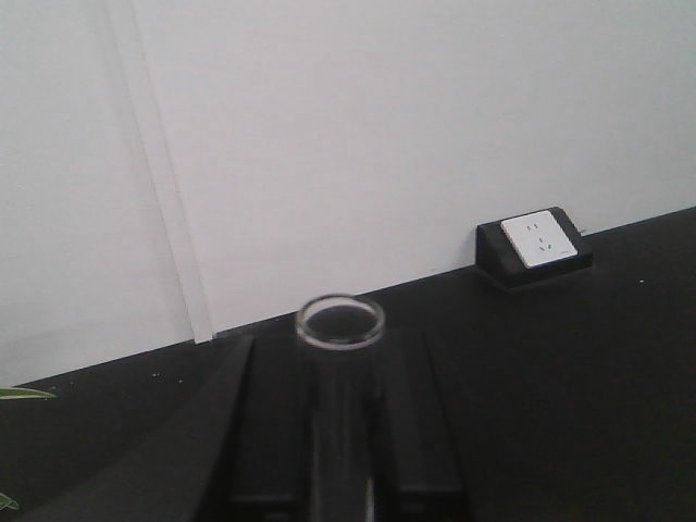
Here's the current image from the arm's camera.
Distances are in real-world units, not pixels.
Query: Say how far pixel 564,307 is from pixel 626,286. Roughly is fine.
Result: 11 centimeters
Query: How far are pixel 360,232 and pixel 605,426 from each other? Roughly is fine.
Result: 38 centimeters
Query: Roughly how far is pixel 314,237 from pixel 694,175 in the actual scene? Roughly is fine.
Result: 68 centimeters
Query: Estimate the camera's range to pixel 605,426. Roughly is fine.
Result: 54 centimeters
